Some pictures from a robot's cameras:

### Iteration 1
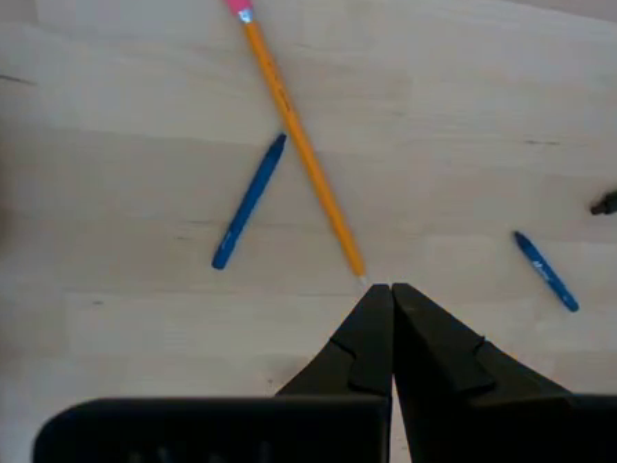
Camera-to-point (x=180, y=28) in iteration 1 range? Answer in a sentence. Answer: Its depth is about 0.227 meters.
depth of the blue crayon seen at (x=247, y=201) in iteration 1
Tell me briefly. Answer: 0.262 meters, roughly.

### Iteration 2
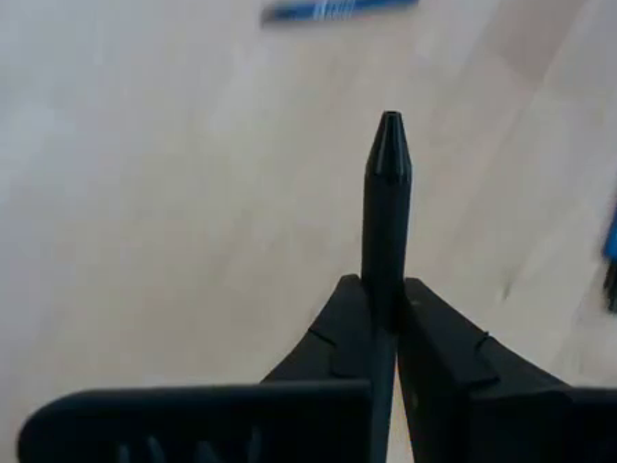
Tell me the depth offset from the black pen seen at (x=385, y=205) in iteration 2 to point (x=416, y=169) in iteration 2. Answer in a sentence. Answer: Point (x=416, y=169) in iteration 2 is 0.147 meters farther back.
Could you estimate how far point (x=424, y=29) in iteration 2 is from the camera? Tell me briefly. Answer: About 0.245 meters from the camera.
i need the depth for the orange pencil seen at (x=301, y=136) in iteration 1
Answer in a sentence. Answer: Its depth is about 0.249 meters.
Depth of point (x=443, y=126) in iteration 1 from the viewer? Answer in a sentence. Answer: It's about 0.261 meters away.
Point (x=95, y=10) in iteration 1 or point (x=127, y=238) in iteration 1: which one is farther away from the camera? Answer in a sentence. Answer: Point (x=127, y=238) in iteration 1 lies farther out.
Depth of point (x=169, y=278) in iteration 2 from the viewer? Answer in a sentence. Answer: Its depth is about 0.212 meters.
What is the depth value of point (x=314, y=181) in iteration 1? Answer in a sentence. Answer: Point (x=314, y=181) in iteration 1 sits about 0.263 meters away.
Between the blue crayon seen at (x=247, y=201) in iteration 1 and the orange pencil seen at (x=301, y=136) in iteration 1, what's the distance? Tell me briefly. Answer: 0.049 meters or so.
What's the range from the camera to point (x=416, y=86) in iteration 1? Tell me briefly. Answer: Depth: 0.251 meters.
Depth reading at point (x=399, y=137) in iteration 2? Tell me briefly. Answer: Around 0.091 meters.
